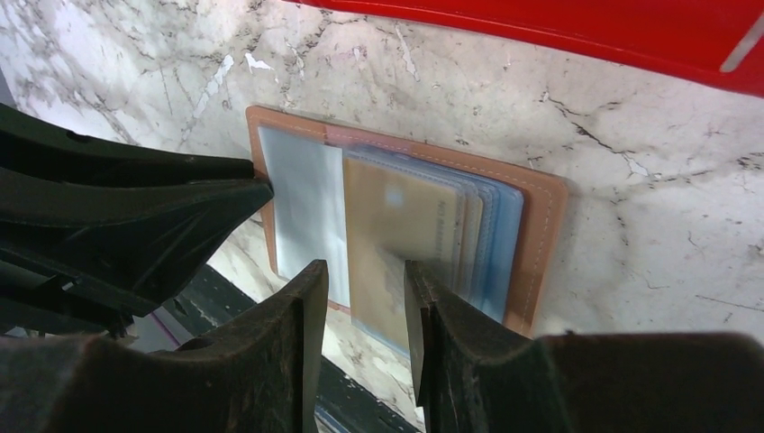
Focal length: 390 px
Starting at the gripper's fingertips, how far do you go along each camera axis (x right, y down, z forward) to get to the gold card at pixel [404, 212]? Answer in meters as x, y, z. (0.015, -0.021, 0.006)
